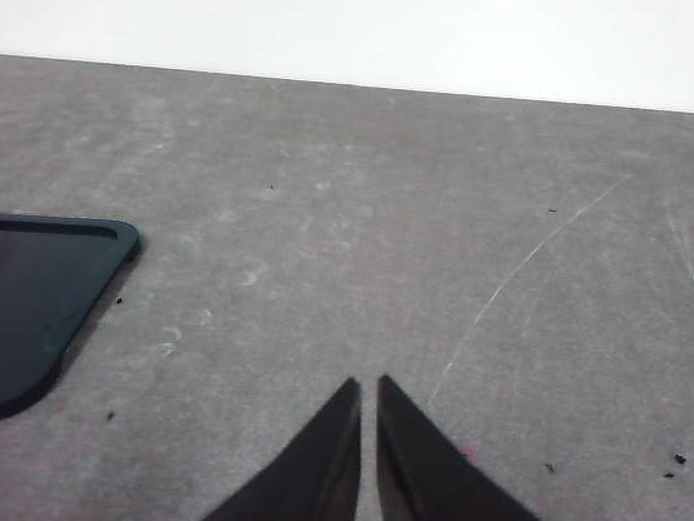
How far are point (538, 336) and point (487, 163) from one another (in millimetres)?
242

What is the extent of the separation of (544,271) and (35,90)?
0.541 meters

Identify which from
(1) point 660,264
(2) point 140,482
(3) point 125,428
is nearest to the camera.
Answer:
(2) point 140,482

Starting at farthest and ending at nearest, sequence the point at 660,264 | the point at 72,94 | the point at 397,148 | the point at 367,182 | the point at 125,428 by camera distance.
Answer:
the point at 72,94
the point at 397,148
the point at 367,182
the point at 660,264
the point at 125,428

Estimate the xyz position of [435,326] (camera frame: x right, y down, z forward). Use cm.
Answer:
(5.1, 3.8, 32.2)

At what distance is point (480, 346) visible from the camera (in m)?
0.311

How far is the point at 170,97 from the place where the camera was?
0.613m

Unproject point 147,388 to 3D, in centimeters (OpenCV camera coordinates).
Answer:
(-9.5, 6.1, 27.3)

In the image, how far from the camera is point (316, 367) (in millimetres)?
290

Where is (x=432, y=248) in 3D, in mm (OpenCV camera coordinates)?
(60, -8, 391)

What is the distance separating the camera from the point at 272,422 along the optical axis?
260 millimetres

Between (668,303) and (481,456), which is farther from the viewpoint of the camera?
(668,303)

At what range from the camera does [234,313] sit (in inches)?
12.70

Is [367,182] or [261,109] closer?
[367,182]

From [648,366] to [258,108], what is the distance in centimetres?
44.9

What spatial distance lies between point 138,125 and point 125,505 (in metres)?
0.403

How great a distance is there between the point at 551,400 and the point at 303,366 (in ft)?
0.413

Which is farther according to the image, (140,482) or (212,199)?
(212,199)

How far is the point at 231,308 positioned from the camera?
32.5 centimetres

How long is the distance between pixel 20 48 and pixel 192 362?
60.2cm

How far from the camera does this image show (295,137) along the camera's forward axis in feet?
1.785

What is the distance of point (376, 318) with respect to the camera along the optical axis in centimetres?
32.5

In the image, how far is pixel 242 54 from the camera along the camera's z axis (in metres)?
0.682
